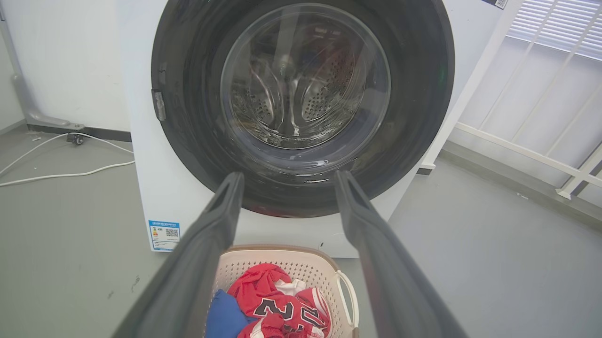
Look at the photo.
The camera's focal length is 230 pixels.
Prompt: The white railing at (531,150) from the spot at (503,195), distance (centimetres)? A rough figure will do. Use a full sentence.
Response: Taking depth into account, the white railing at (531,150) and the spot at (503,195) are 64 cm apart.

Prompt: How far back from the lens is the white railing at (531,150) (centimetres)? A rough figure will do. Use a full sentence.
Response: The picture puts the white railing at (531,150) at a depth of 163 cm.

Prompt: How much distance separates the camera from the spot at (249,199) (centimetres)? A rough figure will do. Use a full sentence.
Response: The camera is separated from the spot at (249,199) by 48 cm.

